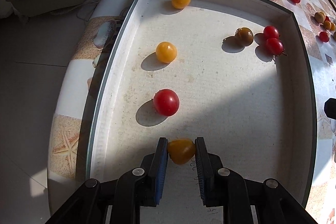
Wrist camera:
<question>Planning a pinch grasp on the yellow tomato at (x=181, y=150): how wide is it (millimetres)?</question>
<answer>21</answer>
